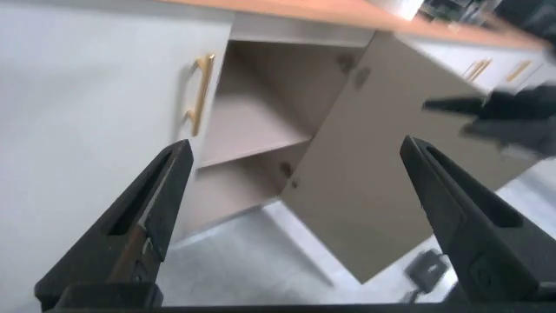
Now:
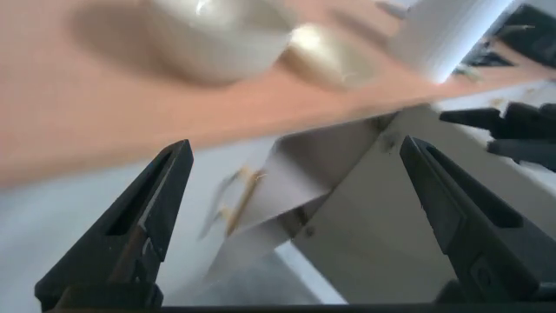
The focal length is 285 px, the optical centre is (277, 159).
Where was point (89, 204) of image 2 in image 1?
[50, 33]
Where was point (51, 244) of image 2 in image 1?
[21, 70]
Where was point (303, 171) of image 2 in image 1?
[285, 120]
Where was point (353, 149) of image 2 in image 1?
[329, 93]
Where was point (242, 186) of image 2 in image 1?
[201, 79]
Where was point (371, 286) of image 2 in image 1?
[351, 230]
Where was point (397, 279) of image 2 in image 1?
[374, 219]
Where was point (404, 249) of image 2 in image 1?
[378, 187]
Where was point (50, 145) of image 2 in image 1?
out of view
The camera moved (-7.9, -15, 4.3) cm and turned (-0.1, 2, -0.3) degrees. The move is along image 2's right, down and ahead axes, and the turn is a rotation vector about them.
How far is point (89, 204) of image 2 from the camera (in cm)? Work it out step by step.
Same point in image 1: (50, 33)
Lens distortion: small
Corrected for the turn = (50, 33) rotated by (0.1, -2, 0.3) degrees = (34, 27)
Parallax in y = 27 - 204 = -177 px
Pixels from centre = 27 - 159 = -132 px
Depth = (focal length * move down - pixels from centre * move ahead) / parallax = (285 * (-15) - (-132) * 4.3) / (-177) = (-4275 - (-567.6)) / (-177) = -3707.4 / (-177) = 20.9 cm
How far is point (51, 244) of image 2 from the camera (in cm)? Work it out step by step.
Same point in image 1: (21, 70)
Lens distortion: small
Corrected for the turn = (21, 70) rotated by (0.1, -2, 0.3) degrees = (3, 65)
Parallax in y = 65 - 244 = -179 px
Pixels from centre = 65 - 159 = -94 px
Depth = (focal length * move down - pixels from centre * move ahead) / parallax = (285 * (-15) - (-94) * 4.3) / (-179) = (-4275 - (-404.2)) / (-179) = -3870.8 / (-179) = 21.6 cm
